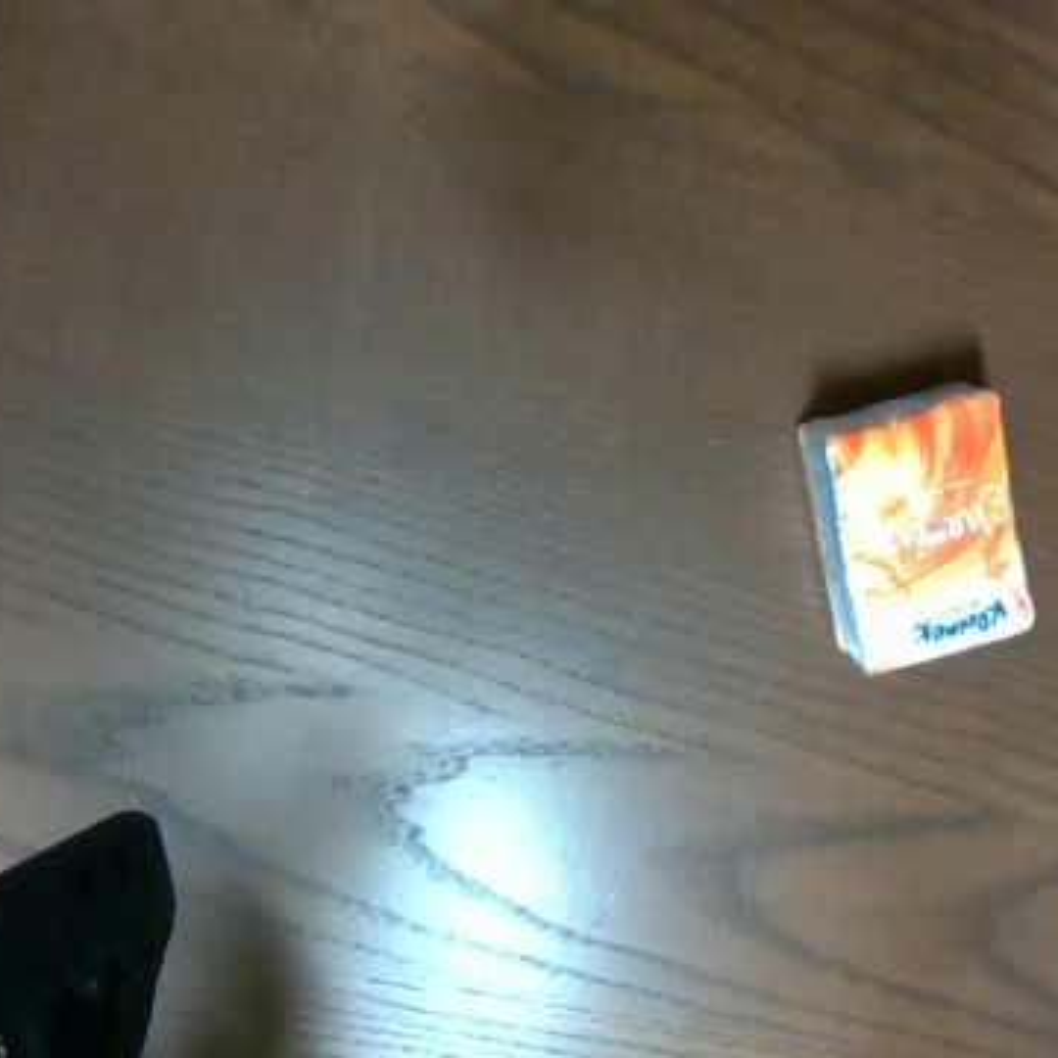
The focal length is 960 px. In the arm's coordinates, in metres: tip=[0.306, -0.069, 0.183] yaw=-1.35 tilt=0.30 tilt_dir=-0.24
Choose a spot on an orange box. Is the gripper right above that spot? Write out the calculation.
Orange box: pixel (903, 459)
Where the gripper would land: (532, 521)
Gap right in the image: about 0.099 m
Gap up in the image: about 0.022 m
Image right, in the arm's axes = (cos(yaw), sin(yaw)) = (cos(-1.35), sin(-1.35)) = (0.219, -0.976)
Image up, in the arm's axes = (-sin(yaw), cos(yaw)) = (0.976, 0.219)
Move = gap right * image right + gap up * image up = 0.099 * (0.219, -0.976) + 0.022 * (0.976, 0.219) = (0.043, -0.092) m
Target = tip + move = (0.306, -0.069) + (0.043, -0.092) = (0.349, -0.161) m
Distance to move = sqrt(0.043^2 + (-0.092)^2) = 0.102 m
Lined up (within 0.02 m)? 0.102 >= 0.02, so no
